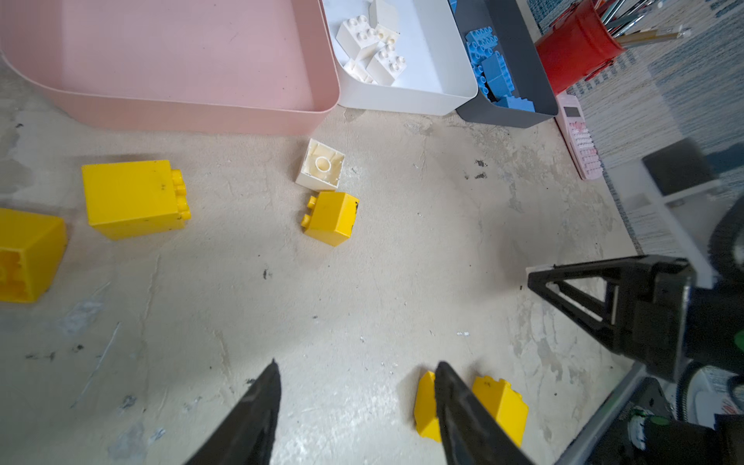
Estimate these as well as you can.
Which side of the pink tray at (164,65) do I nudge, left or right, so it ends up closer to the middle of the image? Return JSON.
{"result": "left"}
Moving the yellow brick at (135,192) only sideways to close the gap with the cream white lego at (319,176), does it go left or right? Return JSON.
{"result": "right"}
Which side of the yellow brick at (135,192), left or right as the camera sees it, would you poke so that it slides closer to the cream white lego at (319,176)? Return JSON.
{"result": "left"}
Suppose the right side of the image were blacked out. Would the pink tray at (164,65) be hidden? Return JSON.
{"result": "no"}
Would the yellow brick at (135,192) need a longer hook than the cream white lego at (319,176) to pull it in to the camera? Return JSON.
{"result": "no"}
